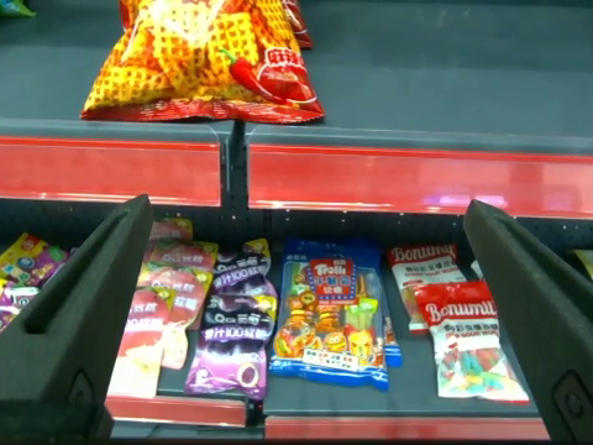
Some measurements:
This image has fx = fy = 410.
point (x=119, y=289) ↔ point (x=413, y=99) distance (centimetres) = 26.2
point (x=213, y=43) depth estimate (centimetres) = 22.2
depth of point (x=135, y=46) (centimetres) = 21.7
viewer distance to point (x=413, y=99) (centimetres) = 30.0
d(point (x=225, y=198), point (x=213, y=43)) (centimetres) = 8.8
